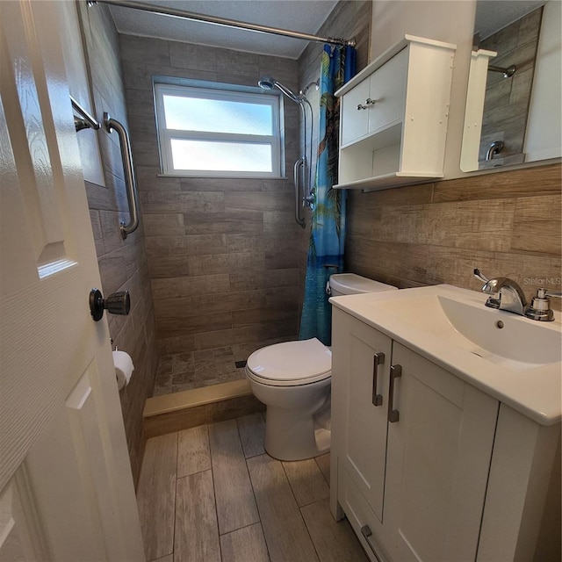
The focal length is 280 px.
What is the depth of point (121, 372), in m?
1.013
